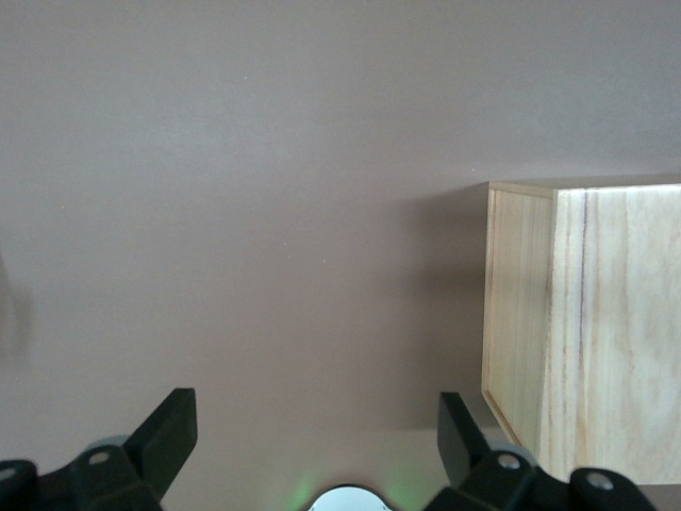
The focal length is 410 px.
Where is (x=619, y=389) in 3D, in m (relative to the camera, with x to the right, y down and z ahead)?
(0.302, 0.141, 0.447)

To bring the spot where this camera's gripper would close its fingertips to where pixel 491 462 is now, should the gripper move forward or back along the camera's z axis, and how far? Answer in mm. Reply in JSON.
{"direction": "back", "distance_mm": 59}

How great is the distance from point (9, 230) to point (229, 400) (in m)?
0.435

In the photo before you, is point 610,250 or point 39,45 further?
point 39,45

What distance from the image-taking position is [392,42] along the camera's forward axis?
56.6 centimetres

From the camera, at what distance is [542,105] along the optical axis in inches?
22.89

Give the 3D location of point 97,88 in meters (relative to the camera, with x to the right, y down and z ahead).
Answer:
(-0.353, -0.245, 0.585)

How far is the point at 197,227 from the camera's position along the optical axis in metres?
0.627

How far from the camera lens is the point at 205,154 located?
60.3cm

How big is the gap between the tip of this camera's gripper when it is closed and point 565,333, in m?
0.365

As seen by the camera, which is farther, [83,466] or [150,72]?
[150,72]

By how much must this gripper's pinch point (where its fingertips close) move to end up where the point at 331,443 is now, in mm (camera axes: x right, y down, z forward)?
(-11, 253, 542)

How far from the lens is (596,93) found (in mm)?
577

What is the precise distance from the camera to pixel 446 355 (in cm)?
66.7

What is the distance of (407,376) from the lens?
0.677 meters

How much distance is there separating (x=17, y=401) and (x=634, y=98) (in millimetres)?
1081

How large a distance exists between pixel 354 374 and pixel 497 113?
45.4 centimetres

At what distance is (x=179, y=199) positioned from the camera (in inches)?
24.34

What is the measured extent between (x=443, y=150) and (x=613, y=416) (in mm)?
394

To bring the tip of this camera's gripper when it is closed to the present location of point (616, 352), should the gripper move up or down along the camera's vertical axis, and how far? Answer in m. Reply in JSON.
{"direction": "down", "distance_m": 0.037}

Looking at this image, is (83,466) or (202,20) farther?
(202,20)

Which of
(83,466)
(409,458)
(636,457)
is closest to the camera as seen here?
(83,466)

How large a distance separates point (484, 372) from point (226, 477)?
485mm

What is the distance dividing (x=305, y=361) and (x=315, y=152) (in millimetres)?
330

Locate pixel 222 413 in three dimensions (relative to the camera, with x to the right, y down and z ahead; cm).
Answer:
(-20.5, 26.0, 69.7)

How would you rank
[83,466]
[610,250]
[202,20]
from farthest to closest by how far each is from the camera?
1. [202,20]
2. [610,250]
3. [83,466]

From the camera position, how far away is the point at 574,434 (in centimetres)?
46.0
